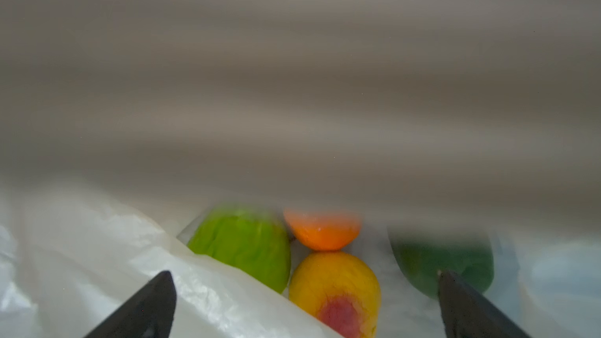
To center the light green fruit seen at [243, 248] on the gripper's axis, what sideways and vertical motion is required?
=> 5.1 centimeters to the left; 7.8 centimeters down.
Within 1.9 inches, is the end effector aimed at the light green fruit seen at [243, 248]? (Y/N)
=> N
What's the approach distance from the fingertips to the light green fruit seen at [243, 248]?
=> About 8.6 centimeters.
